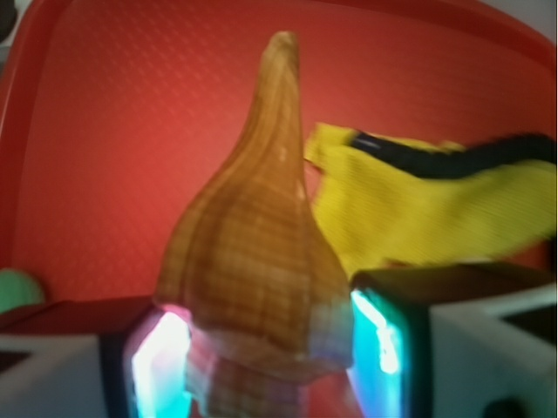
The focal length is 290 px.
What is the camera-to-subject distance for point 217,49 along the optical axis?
17.1 cm

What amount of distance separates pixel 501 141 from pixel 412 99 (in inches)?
2.59

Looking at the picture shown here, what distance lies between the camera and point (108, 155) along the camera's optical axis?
16.7 centimetres

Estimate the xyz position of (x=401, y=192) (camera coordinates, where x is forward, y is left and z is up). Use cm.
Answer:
(17.1, -8.2, 1.2)

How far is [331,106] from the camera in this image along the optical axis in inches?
6.82

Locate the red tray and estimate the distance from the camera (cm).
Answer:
[131,131], 16.8 cm

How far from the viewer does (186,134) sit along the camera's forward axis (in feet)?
0.555

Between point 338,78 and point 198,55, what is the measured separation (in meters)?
0.087

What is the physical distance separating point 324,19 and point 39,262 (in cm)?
23.0

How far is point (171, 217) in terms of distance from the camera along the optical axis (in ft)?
0.546

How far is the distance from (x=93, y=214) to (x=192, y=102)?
0.088 m

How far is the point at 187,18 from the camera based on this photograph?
17.1 centimetres

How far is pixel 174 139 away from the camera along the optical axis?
169 millimetres

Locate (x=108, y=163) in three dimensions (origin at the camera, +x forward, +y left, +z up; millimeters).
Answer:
(167, 93, 30)

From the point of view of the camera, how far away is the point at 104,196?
0.166 meters
